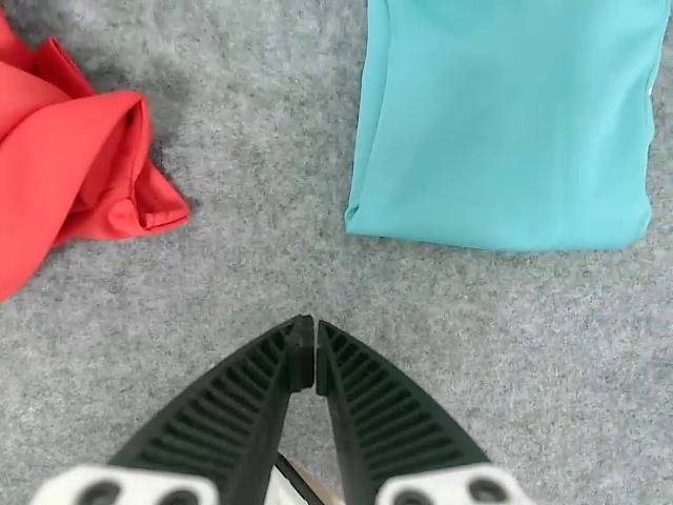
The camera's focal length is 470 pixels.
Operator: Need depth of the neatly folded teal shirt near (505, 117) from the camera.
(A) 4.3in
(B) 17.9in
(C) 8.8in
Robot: (C)
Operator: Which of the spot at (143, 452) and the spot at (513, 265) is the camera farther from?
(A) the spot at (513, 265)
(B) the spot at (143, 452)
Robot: (A)
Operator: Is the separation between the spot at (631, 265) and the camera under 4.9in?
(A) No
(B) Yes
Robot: (A)
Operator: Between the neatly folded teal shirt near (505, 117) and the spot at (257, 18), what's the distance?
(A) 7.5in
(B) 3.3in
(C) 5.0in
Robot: (C)
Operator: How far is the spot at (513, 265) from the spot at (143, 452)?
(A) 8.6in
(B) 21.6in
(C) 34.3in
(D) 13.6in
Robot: (A)
